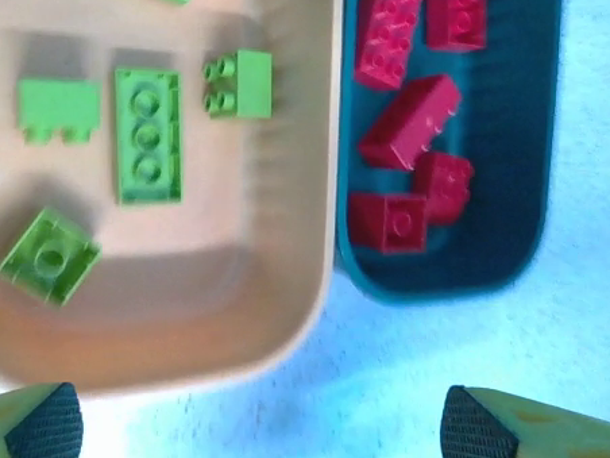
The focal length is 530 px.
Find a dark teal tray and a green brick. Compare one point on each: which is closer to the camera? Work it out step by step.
Dark teal tray: at (501, 129), depth: about 34.5 cm
Green brick: at (51, 260), depth: about 22.9 cm
Comparison: 22.9 < 34.5
Closer: green brick
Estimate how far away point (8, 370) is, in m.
0.19
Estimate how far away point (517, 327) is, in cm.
42.7
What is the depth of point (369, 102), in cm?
32.6
